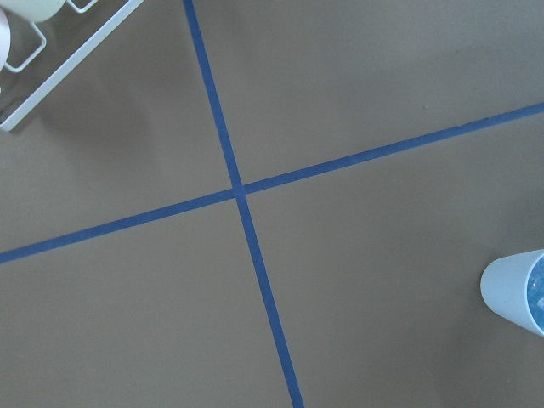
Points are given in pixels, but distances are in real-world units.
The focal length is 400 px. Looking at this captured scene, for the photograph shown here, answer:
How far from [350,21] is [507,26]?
16.8 cm

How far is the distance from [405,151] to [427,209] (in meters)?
0.062

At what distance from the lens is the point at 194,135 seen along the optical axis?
0.394 m

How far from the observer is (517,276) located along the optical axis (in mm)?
316

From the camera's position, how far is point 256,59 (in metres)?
0.406

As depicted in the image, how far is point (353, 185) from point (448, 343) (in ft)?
0.575

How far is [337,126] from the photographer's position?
0.399 metres

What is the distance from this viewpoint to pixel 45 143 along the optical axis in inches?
15.28

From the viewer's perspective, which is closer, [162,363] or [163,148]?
[162,363]

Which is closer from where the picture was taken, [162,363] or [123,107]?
[162,363]

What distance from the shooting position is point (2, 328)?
36.5 centimetres

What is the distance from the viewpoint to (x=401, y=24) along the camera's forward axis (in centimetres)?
41.5

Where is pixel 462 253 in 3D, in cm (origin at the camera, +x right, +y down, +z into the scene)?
(18.6, 4.6, 38.7)

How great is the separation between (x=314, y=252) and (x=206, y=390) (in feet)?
0.532

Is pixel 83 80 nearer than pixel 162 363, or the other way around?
pixel 162 363

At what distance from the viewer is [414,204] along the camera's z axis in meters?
0.391

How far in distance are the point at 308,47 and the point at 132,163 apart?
0.215m

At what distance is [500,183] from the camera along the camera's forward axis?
39.6 cm

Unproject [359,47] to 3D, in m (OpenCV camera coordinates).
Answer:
(0.090, -0.165, 0.411)

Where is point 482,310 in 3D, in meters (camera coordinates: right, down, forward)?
(0.202, 0.101, 0.380)

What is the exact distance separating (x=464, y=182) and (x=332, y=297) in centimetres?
17.6
